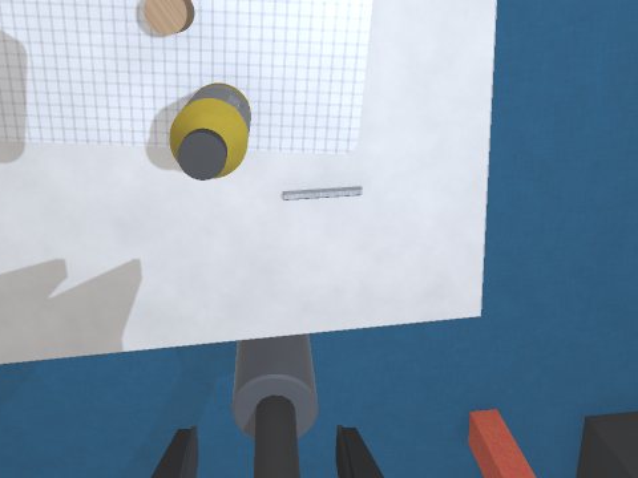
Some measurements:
1. Tell me the distance between the camera and the cylinder at (169, 15). A rough figure will do.
about 15 in
2. Could you check if the bottle at (212, 132) is closer to the camera than 18 in? Write 1 for yes and 0 for no.
1
3. Check: the spot at (431, 473) nearer than 30 in to camera? Write 1 for yes and 0 for no.
0
4. depth from camera for the spot at (331, 117)
A rough figure will do.
about 18 in
5. how far away is the spot at (479, 355) from the camera in this shot
A rough figure will do.
about 56 in
6. What's the camera's distance to the spot at (270, 24)? A rough figure will do.
about 17 in
7. At what distance from the camera does the spot at (219, 153) appear? A rough figure will do.
about 13 in
